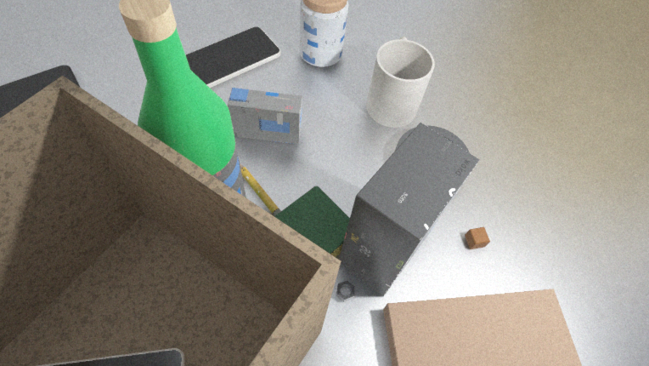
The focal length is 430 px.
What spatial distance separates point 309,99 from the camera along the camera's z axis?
2.062ft

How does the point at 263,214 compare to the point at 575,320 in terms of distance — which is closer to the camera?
the point at 263,214

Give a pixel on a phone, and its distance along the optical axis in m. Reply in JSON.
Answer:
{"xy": [233, 56], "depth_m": 0.650}

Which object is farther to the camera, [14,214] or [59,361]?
[59,361]

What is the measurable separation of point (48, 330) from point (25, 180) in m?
0.19

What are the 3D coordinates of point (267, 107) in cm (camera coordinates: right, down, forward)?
(-7.1, -9.3, 53.0)

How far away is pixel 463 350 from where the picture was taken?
17.27 inches

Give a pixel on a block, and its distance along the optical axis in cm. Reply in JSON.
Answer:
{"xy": [476, 237], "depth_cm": 51.1}

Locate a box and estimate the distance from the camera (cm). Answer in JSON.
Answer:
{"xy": [403, 206], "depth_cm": 36.1}

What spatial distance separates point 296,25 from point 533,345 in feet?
1.86

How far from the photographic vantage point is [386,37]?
2.320 ft

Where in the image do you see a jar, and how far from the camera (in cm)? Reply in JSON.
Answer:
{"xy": [323, 20], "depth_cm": 58.1}

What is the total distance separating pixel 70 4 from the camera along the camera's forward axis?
0.69 metres

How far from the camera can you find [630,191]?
0.58 m

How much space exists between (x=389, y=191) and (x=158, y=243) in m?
0.29

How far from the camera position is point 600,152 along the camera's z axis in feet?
2.02

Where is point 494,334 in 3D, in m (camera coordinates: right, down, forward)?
(0.180, 0.159, 0.449)

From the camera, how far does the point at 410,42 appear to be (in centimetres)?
56.8

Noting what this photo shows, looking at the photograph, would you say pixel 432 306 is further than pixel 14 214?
Yes

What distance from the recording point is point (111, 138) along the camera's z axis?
1.154 ft

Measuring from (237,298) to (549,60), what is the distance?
2.039 ft
